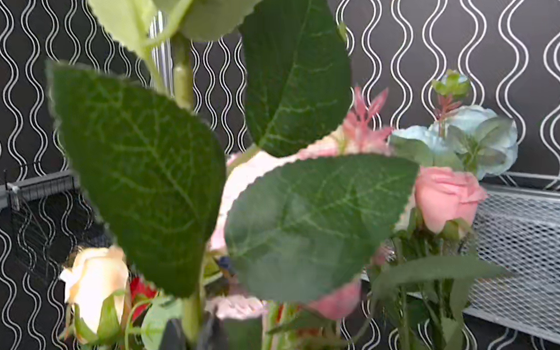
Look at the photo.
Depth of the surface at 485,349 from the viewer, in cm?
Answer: ~60.3 cm.
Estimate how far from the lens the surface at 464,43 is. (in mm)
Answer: ~529 mm.
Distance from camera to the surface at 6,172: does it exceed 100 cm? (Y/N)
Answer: N.
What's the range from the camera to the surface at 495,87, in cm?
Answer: ~52.4 cm.
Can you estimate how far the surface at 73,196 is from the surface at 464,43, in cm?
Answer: ~68.1 cm.
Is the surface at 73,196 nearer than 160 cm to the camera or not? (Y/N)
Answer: Y.
